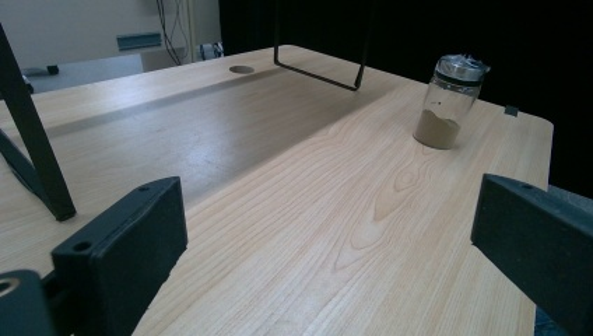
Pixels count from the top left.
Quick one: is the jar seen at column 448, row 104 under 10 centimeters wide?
yes

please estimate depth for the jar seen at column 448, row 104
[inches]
15.9 inches

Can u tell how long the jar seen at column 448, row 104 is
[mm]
124 millimeters

